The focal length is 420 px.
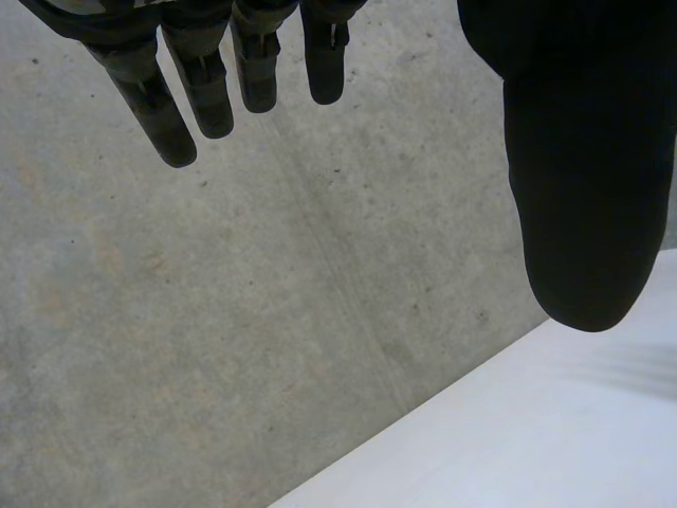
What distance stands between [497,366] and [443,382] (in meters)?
0.097

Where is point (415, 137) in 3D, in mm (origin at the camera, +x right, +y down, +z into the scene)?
(139, -221, 761)

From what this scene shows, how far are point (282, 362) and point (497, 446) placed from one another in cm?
32.9

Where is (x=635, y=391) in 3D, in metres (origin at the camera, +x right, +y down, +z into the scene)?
(0.354, 0.160, 0.492)

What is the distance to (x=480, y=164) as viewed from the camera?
79.6 centimetres

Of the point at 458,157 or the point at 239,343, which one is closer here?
the point at 239,343

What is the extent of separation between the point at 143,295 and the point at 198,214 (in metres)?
0.146

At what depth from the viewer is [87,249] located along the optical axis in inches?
23.47

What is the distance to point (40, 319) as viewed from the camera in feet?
1.879

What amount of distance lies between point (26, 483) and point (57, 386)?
12.7 centimetres

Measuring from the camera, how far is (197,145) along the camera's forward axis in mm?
652

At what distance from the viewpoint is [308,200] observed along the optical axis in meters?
0.694

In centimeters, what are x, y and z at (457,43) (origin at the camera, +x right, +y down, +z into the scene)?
(23.0, -41.7, 80.4)

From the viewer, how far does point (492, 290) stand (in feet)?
2.557

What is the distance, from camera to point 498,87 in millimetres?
826

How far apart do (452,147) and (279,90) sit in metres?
0.332

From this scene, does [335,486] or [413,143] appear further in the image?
[413,143]

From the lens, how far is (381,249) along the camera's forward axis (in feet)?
2.374

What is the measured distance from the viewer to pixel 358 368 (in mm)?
693

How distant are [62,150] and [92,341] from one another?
280 millimetres

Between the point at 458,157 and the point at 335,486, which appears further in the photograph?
the point at 458,157
